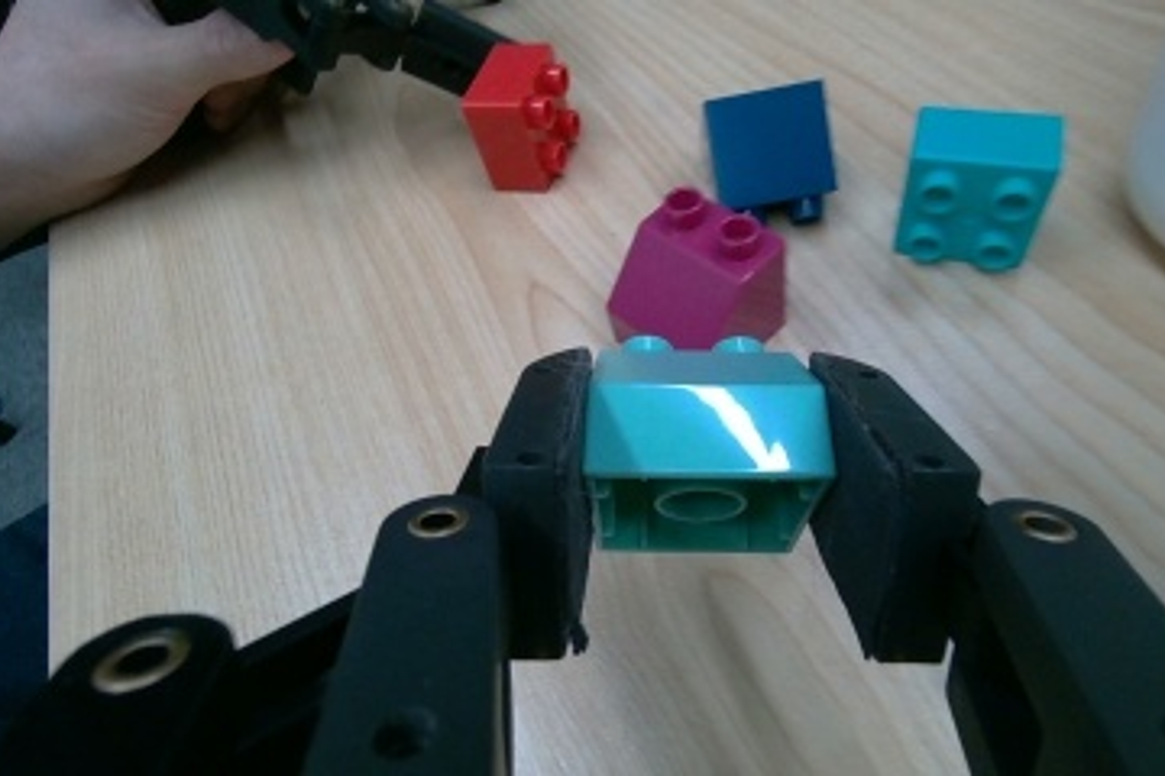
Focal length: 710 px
Find the distance between the magenta brick @ 703,266 and the camera.
A: 13 inches
B: 6 inches
B
Which has the lower depth value, the dark blue brick @ 771,147 or the teal brick @ 707,454?
A: the dark blue brick
B: the teal brick
B
Estimate the real-world distance between the magenta brick @ 703,266 and the dark blue brick @ 771,147.
A: 2 inches
B: 1 inch
A
